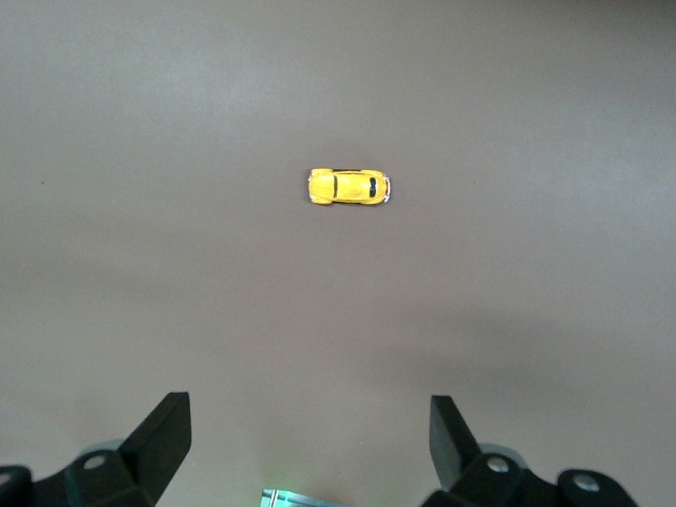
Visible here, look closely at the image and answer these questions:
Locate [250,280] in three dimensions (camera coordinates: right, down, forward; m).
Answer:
(-0.134, 0.038, 0.610)

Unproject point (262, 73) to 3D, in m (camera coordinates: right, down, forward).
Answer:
(-0.107, -0.249, 0.556)

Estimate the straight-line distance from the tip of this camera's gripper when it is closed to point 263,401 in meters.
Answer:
0.523

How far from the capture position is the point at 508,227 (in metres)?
0.574

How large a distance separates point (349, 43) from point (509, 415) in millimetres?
590

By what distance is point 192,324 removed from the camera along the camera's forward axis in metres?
0.627

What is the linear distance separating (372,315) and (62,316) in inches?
19.09

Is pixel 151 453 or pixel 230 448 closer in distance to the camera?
pixel 151 453

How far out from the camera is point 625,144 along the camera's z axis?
54.5 centimetres

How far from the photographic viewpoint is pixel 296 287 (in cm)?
60.8

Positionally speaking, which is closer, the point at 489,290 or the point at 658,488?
the point at 489,290

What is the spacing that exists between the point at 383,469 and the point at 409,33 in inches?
25.57

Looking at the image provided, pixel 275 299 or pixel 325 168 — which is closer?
pixel 325 168

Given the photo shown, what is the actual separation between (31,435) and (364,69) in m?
0.791

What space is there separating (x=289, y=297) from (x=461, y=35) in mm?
430

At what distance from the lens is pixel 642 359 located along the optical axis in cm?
59.5

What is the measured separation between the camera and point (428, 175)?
0.569 meters

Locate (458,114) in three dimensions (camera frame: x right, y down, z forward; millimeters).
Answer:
(160, -190, 551)

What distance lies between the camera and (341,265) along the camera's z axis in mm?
598

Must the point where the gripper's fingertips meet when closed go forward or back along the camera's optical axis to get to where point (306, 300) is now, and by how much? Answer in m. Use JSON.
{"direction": "forward", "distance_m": 0.446}

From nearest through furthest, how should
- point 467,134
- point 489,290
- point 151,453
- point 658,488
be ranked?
point 151,453
point 467,134
point 489,290
point 658,488

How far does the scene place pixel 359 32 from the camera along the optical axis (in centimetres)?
54.0

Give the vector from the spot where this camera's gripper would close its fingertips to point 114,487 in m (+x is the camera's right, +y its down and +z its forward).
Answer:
(-0.046, -0.001, -0.062)

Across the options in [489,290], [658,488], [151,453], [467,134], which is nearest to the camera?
[151,453]

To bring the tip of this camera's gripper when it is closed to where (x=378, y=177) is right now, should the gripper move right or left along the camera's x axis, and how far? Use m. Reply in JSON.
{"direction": "right", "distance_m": 0.061}

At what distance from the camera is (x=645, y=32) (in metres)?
0.519

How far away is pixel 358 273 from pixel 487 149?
0.248 metres
